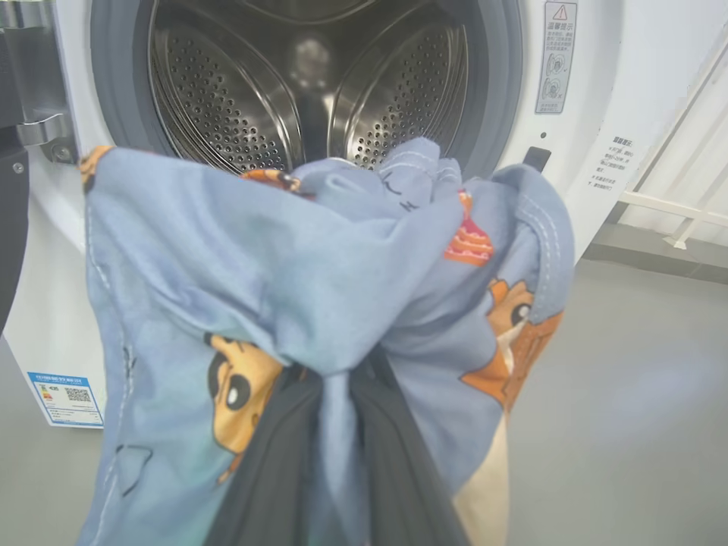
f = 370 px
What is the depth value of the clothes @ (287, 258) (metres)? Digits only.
0.083
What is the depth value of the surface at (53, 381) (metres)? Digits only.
0.400
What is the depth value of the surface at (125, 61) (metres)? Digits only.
0.246
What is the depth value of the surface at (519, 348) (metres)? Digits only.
0.102
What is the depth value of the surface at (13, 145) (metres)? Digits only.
0.230
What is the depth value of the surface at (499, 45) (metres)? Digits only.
0.277
